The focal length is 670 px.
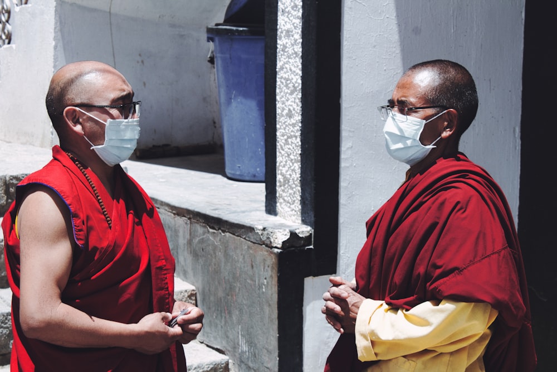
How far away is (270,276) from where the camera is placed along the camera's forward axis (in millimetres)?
2984

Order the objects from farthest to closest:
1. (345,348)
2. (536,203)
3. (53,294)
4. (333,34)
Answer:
(536,203)
(333,34)
(345,348)
(53,294)

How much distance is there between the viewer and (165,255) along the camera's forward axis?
1999mm

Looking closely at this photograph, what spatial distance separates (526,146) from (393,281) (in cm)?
206

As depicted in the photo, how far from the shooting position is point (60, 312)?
1700 millimetres

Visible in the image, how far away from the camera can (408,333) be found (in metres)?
1.74

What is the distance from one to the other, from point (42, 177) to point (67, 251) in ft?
0.71

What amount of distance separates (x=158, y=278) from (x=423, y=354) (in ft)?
2.57

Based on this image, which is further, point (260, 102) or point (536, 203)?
point (260, 102)

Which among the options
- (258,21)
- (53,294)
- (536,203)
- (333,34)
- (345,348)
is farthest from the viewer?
(258,21)

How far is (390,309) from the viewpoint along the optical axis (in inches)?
72.3

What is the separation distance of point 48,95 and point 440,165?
1.14 m

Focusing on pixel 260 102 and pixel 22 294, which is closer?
pixel 22 294

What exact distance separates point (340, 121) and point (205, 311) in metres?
1.28

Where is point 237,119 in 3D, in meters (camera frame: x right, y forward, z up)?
(-0.27, 4.45, 0.45)

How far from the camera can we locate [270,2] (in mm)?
3137

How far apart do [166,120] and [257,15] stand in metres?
1.82

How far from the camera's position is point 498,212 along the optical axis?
1.77m

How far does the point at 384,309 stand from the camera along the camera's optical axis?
6.03ft

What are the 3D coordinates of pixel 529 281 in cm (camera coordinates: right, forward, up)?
(138, 367, -53)

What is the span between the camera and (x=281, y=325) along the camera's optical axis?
9.82 feet

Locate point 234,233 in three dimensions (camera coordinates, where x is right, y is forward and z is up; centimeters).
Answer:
(-21, 319, -23)

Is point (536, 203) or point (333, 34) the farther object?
point (536, 203)
